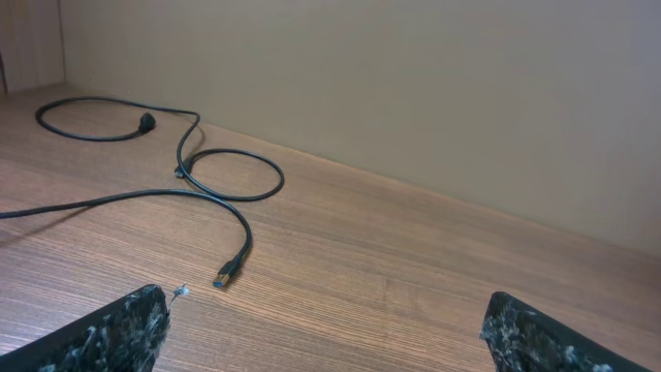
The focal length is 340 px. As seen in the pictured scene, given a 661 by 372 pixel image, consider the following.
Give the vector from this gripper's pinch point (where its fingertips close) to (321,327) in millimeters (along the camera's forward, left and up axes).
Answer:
(212, 8, -95)

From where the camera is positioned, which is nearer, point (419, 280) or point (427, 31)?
point (419, 280)

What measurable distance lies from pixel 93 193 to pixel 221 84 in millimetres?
305

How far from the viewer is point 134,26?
0.58m

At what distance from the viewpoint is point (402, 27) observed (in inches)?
20.71

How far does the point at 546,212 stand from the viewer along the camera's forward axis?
25.11 inches

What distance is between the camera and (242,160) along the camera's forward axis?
545 millimetres

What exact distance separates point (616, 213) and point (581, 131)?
189mm

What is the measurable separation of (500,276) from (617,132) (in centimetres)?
34.1

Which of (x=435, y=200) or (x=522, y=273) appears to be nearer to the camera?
(x=522, y=273)

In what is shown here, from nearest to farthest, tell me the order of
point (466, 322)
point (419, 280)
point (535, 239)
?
point (466, 322) < point (419, 280) < point (535, 239)

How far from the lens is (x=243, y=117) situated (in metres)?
0.63

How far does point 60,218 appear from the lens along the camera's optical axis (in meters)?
0.34

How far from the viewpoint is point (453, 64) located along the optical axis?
0.54 m

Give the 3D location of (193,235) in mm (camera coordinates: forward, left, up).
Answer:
(366, 151, -52)

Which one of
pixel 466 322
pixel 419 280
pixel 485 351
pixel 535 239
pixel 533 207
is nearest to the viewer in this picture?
pixel 485 351

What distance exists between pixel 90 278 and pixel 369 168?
0.47m

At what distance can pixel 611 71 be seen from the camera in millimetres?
515

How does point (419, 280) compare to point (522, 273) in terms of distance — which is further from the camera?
point (522, 273)

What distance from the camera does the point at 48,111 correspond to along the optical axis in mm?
518

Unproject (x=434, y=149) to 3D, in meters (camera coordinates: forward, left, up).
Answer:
(0.610, -0.188, 0.069)

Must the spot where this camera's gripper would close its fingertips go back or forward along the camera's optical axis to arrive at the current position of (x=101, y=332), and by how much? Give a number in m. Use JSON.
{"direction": "back", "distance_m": 0.027}

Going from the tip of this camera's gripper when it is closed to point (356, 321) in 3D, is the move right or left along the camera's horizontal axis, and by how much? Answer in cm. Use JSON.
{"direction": "right", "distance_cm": 2.6}

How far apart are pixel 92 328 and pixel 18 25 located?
2.273 ft

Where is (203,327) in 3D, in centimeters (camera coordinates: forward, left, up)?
(27.7, 10.6, -11.6)

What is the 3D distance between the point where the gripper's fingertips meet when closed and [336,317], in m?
0.24

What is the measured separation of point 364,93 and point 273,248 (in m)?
0.33
